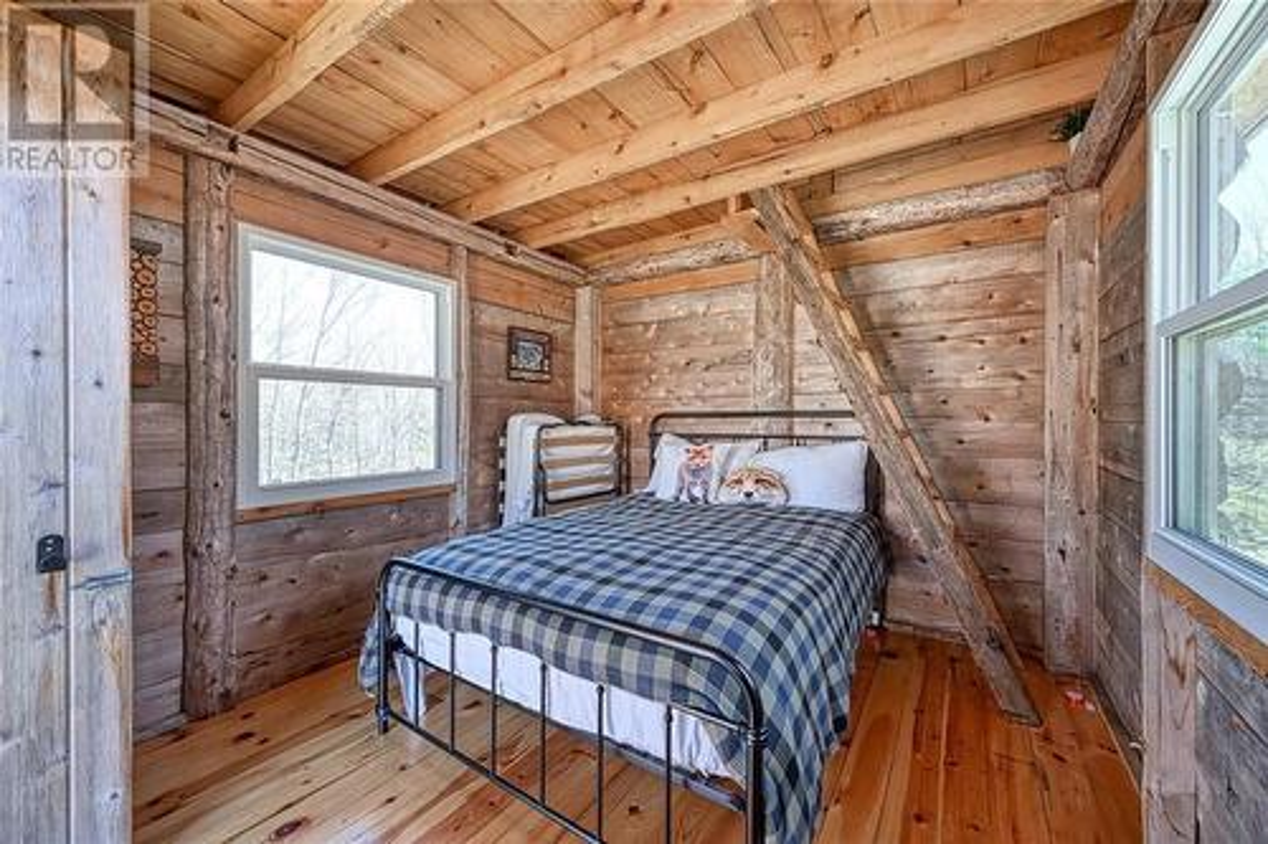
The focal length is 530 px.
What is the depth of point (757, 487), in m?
2.797
